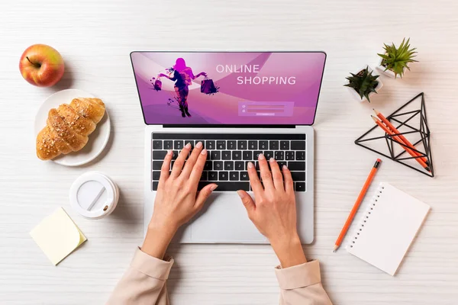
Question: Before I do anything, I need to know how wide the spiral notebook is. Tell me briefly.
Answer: Around 3.8 in across.

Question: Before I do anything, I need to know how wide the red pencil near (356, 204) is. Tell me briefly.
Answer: Around 0.3 in across.

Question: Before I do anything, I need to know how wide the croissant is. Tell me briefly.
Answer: Around 3.4 in across.

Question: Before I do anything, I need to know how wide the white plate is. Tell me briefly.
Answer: Around 5.4 in across.

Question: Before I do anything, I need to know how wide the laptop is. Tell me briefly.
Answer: Around 13.0 in across.

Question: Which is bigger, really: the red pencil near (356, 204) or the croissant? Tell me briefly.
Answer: bigger is the red pencil

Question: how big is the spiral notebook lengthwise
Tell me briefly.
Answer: Looks like 5.5 in.

